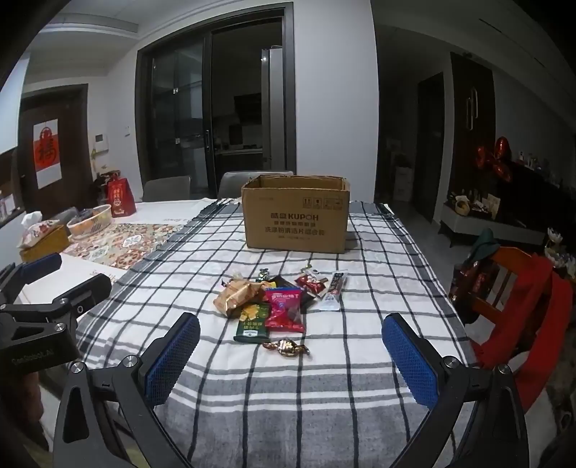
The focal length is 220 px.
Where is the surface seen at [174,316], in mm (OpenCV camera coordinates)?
(-200, 118, 330)

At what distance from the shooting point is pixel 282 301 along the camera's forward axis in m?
0.332

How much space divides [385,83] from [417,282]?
3743 millimetres

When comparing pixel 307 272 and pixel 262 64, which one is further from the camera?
pixel 262 64

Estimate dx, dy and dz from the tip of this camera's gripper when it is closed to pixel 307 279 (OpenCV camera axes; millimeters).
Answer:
(28, 20, 268)

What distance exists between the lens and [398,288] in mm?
387

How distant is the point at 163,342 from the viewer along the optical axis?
0.250 ft

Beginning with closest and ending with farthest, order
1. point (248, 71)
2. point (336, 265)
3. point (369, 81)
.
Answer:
point (336, 265) → point (369, 81) → point (248, 71)

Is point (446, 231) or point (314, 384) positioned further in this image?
point (446, 231)

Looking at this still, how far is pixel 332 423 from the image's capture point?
0.185m

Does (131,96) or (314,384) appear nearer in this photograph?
(314,384)

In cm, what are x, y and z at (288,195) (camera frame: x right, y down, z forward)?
(-0.6, -11.0, 45.5)

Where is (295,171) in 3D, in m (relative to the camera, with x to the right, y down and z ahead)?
(0.029, -0.576, 1.603)

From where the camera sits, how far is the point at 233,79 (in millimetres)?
2946

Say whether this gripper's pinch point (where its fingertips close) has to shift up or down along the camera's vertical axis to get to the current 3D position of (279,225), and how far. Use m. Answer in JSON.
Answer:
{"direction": "up", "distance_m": 0.087}

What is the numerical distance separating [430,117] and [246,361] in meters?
3.515

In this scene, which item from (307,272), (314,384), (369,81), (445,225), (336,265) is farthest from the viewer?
(445,225)

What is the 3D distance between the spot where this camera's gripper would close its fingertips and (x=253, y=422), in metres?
0.173

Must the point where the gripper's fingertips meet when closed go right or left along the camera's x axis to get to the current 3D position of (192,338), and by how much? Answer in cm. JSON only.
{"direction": "left", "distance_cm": 5.0}

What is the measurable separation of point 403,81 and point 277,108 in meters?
2.650

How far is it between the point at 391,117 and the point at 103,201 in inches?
162.33

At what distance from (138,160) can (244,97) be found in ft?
7.761

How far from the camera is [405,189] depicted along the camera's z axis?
3279mm

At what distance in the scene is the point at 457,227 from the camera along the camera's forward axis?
187.7 cm

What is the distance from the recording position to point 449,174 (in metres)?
2.014

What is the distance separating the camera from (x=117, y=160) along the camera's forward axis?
67.63 inches

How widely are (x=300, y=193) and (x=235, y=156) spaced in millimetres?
3523
